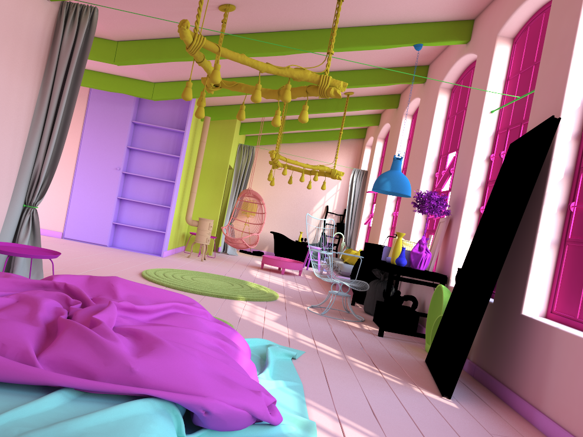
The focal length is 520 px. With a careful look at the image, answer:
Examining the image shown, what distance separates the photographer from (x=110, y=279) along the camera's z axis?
11.2 feet

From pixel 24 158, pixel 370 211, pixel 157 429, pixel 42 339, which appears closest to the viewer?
pixel 157 429

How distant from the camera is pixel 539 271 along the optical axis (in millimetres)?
4141

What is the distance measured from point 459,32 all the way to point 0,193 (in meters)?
5.71

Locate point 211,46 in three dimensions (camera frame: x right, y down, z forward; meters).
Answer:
(-0.70, -1.50, 4.59)

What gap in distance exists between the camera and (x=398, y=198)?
10.3m

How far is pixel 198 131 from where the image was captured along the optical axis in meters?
10.8

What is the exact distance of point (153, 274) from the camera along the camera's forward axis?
690cm

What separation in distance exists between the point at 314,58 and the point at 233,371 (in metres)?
6.31

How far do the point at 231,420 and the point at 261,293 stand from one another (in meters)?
4.68

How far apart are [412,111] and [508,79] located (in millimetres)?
4324

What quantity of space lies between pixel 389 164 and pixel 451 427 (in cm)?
790

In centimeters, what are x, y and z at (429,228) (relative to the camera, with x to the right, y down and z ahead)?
(206, 15, 781)

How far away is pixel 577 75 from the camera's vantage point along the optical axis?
4.15 m

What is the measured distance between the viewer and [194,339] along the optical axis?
2.76 m

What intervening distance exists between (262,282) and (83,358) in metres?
6.60

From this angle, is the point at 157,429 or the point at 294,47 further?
the point at 294,47

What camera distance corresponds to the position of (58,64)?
500 cm

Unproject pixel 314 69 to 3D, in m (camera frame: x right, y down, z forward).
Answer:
(0.37, -2.45, 8.65)

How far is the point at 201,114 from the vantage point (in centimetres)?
533

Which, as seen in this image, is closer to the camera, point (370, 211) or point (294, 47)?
point (294, 47)

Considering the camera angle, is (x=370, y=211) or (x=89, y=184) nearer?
(x=89, y=184)

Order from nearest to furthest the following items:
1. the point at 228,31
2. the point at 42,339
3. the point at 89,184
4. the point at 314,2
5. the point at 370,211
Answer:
the point at 42,339 < the point at 314,2 < the point at 228,31 < the point at 89,184 < the point at 370,211
